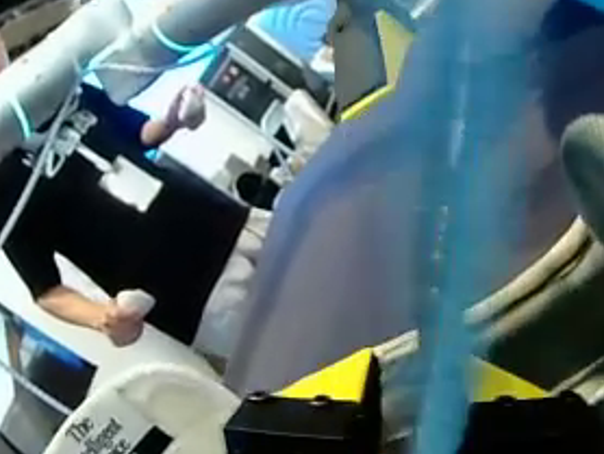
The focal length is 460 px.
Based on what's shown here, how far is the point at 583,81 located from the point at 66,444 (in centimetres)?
34.2

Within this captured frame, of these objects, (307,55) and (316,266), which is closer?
(316,266)

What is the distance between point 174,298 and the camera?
0.960 metres

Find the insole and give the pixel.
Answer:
[442, 194]

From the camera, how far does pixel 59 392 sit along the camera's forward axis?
7.800 feet

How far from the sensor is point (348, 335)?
1.232 ft

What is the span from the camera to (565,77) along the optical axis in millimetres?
279

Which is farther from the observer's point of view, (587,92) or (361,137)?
(361,137)

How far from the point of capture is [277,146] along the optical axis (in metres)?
3.774

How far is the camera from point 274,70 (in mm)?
4803

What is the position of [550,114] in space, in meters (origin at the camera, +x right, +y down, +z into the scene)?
(0.169, -0.078, 0.275)

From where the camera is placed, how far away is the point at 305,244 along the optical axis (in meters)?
0.645

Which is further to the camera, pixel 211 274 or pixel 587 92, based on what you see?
pixel 211 274

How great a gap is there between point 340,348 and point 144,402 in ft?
0.881

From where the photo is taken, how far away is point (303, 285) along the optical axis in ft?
1.823

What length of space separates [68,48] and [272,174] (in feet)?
11.096

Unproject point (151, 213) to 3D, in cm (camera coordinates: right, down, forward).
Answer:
(-33.6, -2.3, 97.4)

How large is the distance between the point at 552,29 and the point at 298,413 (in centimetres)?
38.8
